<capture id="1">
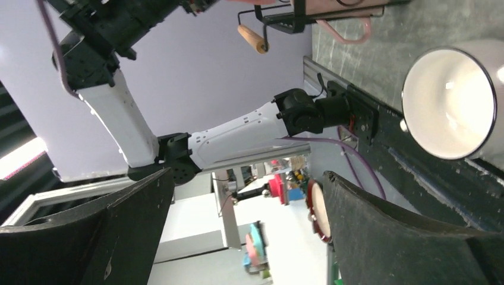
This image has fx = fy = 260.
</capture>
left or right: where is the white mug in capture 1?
Right.
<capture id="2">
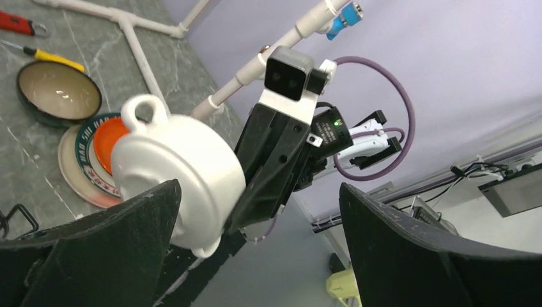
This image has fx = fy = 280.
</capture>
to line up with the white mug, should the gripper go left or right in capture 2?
Left.
